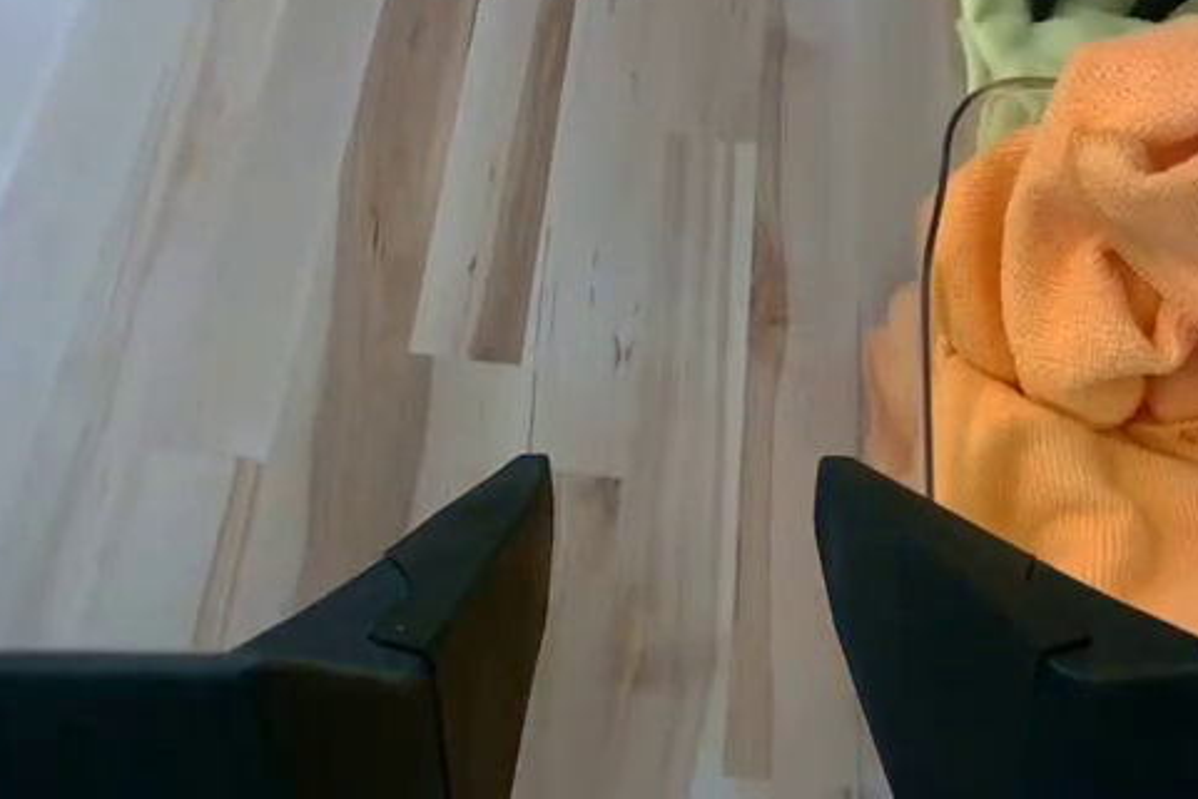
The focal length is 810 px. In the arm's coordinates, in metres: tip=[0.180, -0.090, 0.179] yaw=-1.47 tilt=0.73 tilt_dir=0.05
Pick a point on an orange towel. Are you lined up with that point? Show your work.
Orange towel: at (1171, 287)
Spot straight below the gripper: (626, 611)
Error right in the image ≈ 0.139 m
Error up in the image ≈ 0.072 m
Image right, in the arm's axes = (cos(yaw), sin(yaw)) = (cos(-1.47), sin(-1.47)) = (0.101, -0.995)
Image up, in the arm's axes = (-sin(yaw), cos(yaw)) = (0.995, 0.101)
Move = error right * image right + error up * image up = 0.139 * (0.101, -0.995) + 0.072 * (0.995, 0.101) = (0.086, -0.131) m
Goal = tip + move = (0.180, -0.090) + (0.086, -0.131) = (0.266, -0.221) m
Length of the move = sqrt(0.086^2 + (-0.131)^2) = 0.157 m
Lined up (within 0.02 m)? 0.157 >= 0.02, so no
